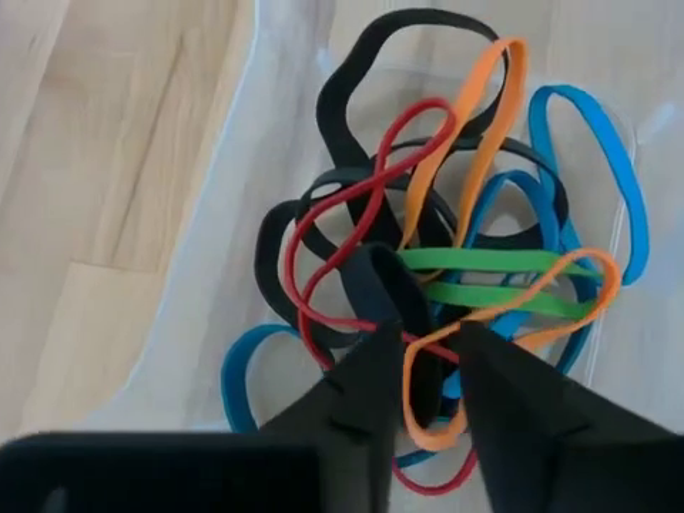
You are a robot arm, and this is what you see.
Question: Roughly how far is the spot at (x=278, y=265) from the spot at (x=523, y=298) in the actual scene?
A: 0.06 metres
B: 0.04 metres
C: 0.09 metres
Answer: C

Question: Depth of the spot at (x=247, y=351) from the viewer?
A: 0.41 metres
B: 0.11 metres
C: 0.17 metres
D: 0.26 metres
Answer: C

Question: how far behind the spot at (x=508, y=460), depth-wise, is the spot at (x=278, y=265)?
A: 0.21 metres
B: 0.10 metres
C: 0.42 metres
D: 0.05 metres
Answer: B

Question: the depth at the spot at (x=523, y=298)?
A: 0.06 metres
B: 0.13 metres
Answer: B

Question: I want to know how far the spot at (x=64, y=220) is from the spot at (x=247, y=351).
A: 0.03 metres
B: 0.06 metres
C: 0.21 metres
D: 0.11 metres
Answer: D

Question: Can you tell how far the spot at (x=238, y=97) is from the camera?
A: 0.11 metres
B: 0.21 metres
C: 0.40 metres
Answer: B

